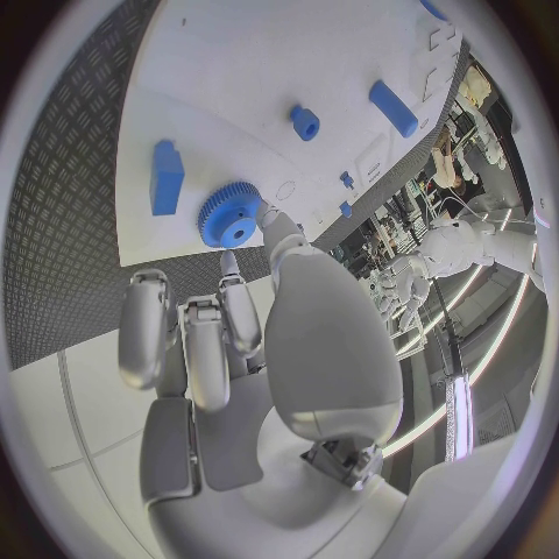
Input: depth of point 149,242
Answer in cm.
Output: 10.7
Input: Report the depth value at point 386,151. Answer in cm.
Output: 17.7
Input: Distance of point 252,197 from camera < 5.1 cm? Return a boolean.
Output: False
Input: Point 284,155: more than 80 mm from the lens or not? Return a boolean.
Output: True
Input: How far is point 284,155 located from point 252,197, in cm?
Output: 3.8
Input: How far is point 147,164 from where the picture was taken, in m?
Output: 0.061
